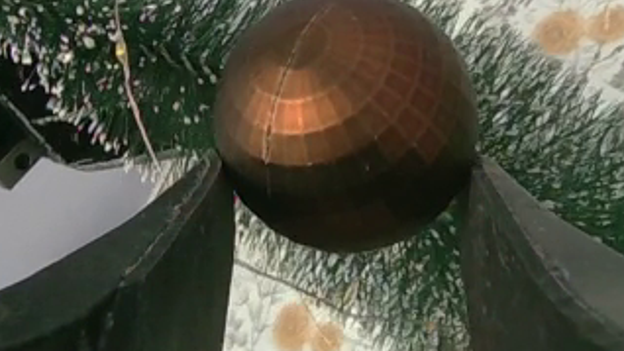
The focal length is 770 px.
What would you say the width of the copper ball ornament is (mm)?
44 mm.
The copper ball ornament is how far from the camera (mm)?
120 mm.
